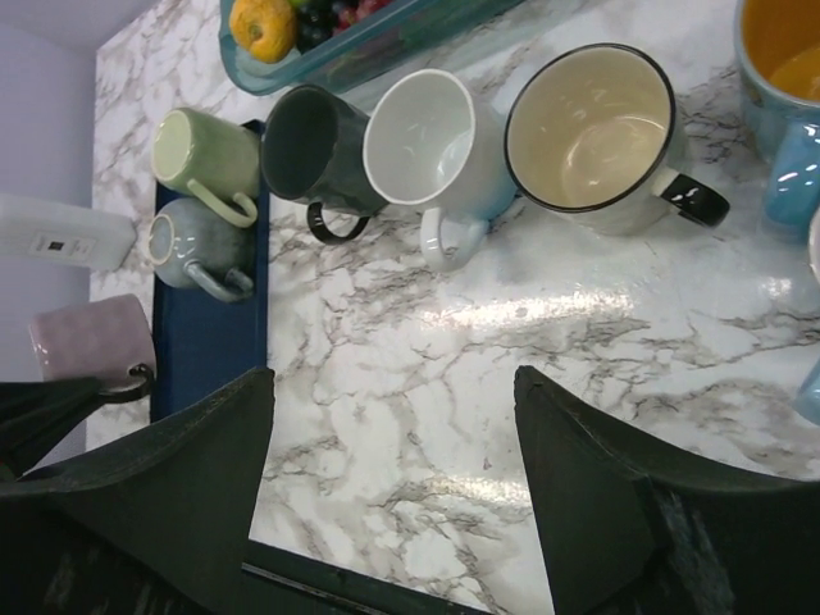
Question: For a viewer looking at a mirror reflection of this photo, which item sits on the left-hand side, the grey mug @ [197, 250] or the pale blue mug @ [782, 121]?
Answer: the pale blue mug

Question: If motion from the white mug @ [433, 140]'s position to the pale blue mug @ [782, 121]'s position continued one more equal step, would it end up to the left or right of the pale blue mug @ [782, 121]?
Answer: right

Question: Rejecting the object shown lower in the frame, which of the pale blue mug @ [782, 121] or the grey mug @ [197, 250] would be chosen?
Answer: the pale blue mug

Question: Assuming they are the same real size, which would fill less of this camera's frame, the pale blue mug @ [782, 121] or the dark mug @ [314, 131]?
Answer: the dark mug

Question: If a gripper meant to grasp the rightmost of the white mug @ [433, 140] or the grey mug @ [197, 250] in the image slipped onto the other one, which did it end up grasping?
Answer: the grey mug

